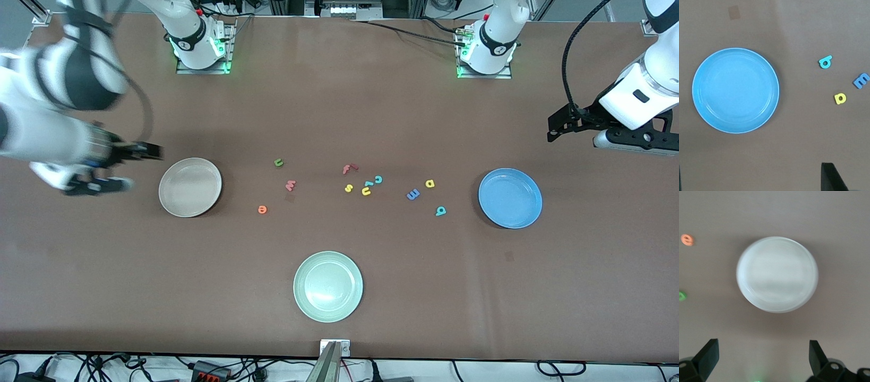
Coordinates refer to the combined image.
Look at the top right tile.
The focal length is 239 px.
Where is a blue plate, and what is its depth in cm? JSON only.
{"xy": [735, 90], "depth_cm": 56.1}
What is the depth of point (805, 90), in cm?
56.9
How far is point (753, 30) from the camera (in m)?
0.550
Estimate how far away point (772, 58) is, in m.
0.558
